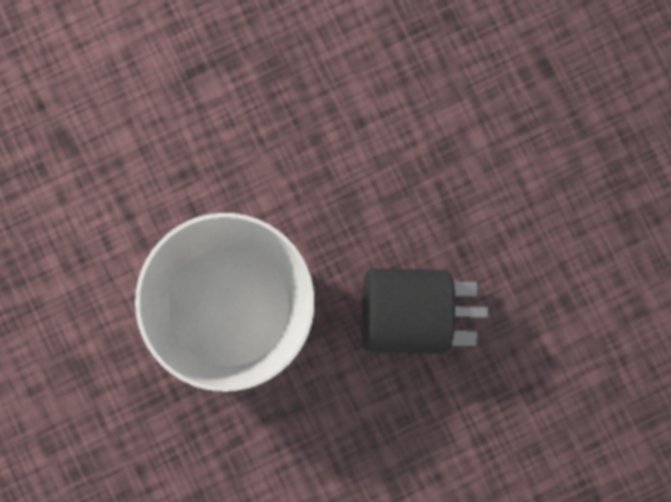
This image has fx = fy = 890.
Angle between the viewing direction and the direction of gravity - 8°
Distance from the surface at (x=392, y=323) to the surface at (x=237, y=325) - 7.2 centimetres
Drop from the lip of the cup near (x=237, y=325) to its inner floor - 4.8 centimetres
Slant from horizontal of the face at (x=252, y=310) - 0°
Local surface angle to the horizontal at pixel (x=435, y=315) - 3°
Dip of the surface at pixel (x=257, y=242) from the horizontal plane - 79°
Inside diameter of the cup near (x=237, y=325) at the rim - 6.8 centimetres
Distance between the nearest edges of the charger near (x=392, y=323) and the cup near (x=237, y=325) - 2.5 centimetres
